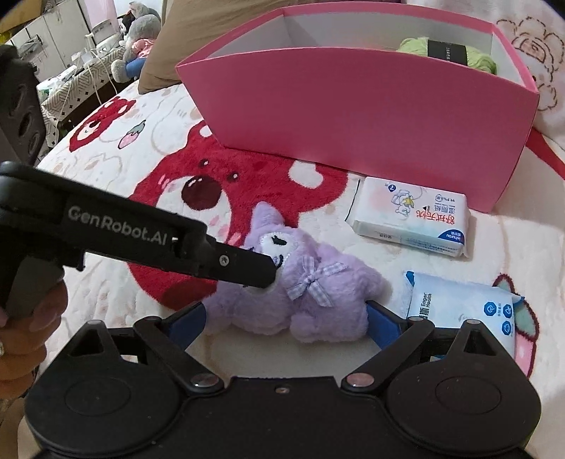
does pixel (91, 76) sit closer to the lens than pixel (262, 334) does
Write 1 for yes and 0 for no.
0
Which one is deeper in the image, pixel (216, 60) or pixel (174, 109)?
Pixel (174, 109)
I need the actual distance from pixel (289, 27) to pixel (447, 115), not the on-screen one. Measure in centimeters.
28.8 centimeters
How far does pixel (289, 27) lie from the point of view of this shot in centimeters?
27.1 centimeters
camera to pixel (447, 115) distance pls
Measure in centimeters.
11.3 centimeters
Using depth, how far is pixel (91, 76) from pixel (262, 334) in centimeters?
136.3 centimeters
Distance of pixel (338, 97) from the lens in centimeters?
14.6 centimeters
